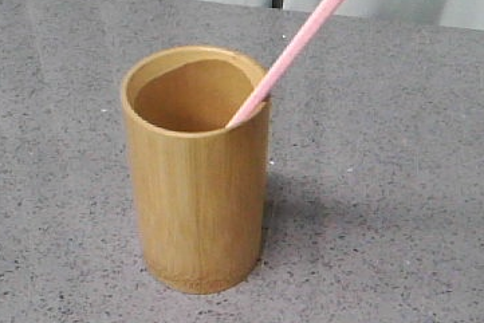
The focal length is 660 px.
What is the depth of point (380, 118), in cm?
54.5
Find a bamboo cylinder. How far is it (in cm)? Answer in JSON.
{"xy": [197, 170], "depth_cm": 33.3}
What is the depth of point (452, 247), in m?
0.444
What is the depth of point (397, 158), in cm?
50.8
